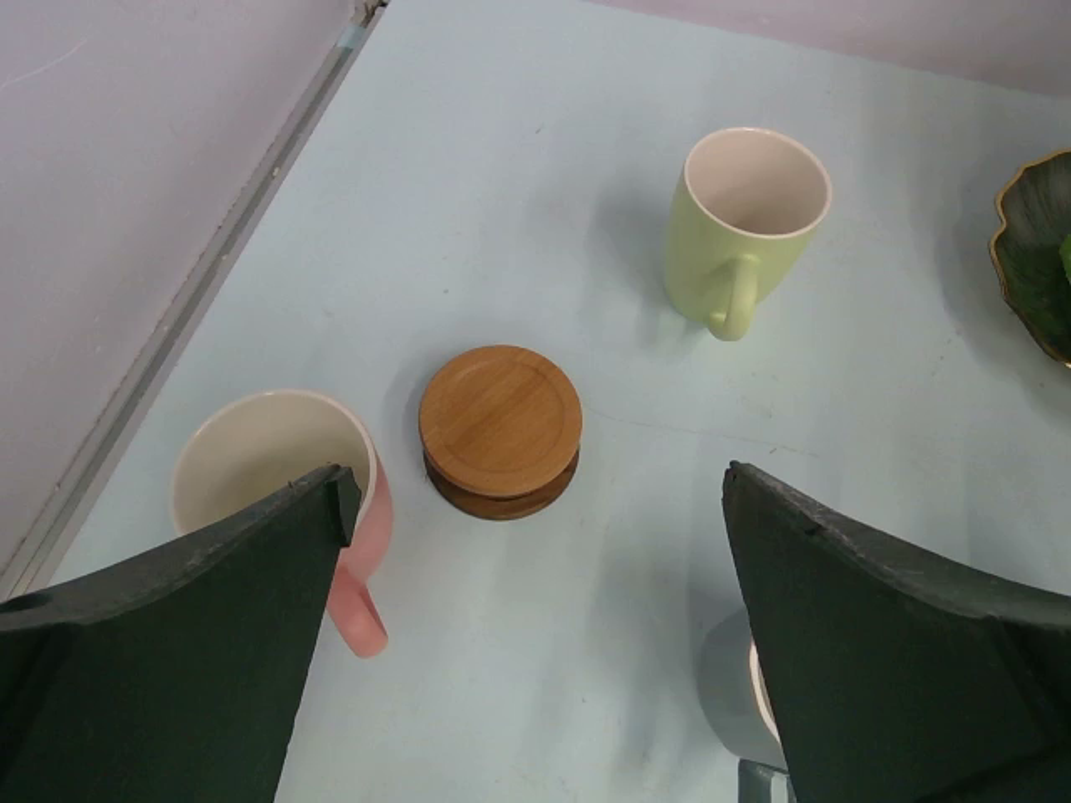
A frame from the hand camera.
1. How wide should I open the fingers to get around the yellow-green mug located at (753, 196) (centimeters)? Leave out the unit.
7.4
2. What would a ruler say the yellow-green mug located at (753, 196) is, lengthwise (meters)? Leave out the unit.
0.114
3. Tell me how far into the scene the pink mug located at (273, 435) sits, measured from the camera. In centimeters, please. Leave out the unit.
29.5
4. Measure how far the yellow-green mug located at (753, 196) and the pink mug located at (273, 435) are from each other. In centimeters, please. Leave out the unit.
30.4
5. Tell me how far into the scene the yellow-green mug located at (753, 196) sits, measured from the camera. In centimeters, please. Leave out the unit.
39.5
